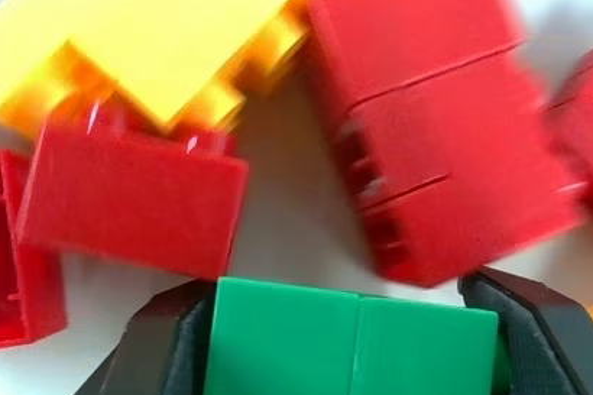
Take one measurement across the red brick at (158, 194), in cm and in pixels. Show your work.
True size ≈ 3.0 cm
Endpoints: (31, 169), (241, 211)
Size in pixels = √((241 - 31)² + (211 - 169)²) = 214 px
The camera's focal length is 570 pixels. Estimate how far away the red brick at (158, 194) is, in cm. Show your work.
Depth = focal length · true size / size in pixels = 570 · 3.0 / 214 = 8.0 cm
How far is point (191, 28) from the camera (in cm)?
8.2
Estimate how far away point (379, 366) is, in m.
0.08
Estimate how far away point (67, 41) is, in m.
0.08
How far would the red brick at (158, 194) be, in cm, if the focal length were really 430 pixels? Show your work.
Depth = focal length · true size / size in pixels = 430 · 3.0 / 214 = 6.0 cm
